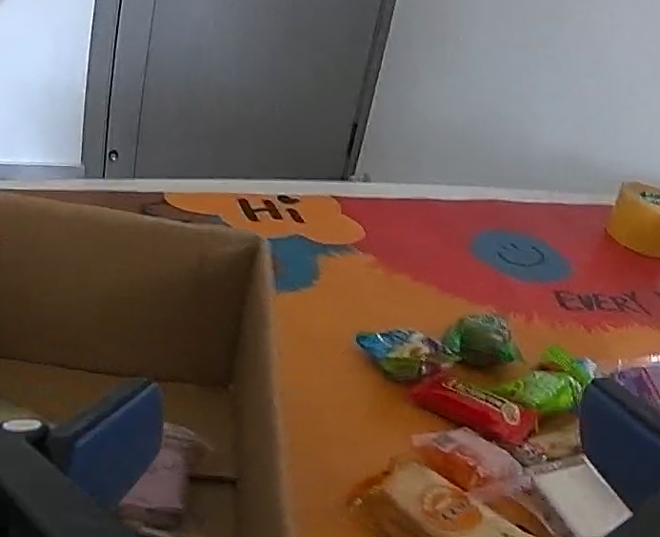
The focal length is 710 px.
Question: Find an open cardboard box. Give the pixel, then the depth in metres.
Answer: (68, 288), 0.34 m

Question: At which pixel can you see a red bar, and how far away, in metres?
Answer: (472, 407), 0.39 m

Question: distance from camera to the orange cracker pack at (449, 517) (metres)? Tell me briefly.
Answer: The orange cracker pack at (449, 517) sits 0.30 m from the camera.

